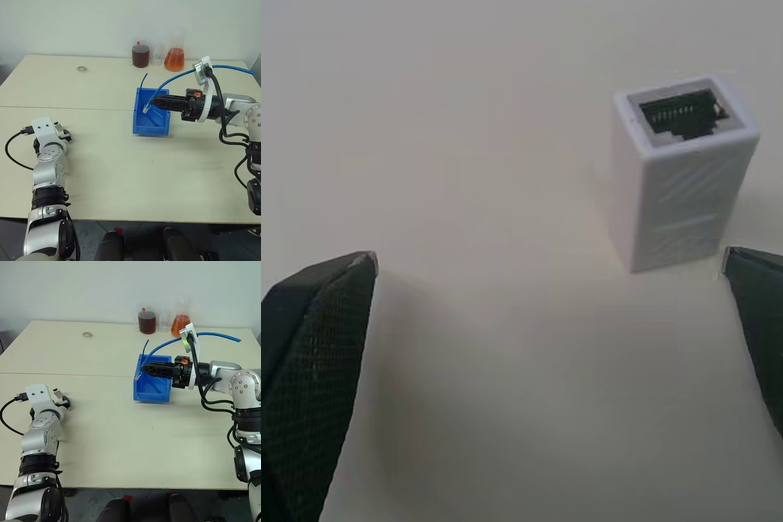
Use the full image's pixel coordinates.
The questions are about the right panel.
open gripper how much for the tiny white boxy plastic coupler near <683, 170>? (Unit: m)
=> about 0.023 meters
